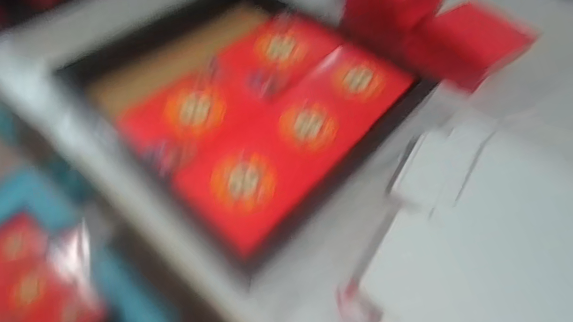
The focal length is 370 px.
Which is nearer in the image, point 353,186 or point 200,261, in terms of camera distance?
point 200,261

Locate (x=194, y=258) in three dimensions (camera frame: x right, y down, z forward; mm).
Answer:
(-110, 116, 432)

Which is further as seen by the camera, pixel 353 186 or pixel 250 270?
pixel 353 186

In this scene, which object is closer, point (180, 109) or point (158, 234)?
point (158, 234)

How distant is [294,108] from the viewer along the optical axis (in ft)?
1.731

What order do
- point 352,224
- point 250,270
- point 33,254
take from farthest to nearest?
point 33,254 > point 352,224 > point 250,270

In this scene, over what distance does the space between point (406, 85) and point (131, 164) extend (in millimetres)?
417

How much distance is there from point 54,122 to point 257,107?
310mm

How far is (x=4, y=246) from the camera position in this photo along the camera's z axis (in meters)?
0.918

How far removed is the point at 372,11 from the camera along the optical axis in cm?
65.2

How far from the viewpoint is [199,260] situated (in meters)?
0.430

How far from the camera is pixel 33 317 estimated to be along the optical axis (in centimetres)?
85.5

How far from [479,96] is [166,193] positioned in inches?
25.48

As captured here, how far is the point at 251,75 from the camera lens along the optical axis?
1.854ft

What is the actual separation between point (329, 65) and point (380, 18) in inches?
5.22

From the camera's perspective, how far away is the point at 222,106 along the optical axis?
518 millimetres

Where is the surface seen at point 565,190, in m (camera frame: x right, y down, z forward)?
(0.369, 0.037, 0.554)

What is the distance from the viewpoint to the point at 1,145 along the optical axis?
3.841ft

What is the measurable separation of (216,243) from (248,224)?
4.3 centimetres

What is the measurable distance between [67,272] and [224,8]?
806mm

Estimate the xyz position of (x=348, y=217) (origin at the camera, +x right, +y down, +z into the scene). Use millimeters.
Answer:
(74, 70, 480)

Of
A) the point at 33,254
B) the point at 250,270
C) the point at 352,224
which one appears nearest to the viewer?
the point at 250,270

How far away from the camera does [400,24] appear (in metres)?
0.634
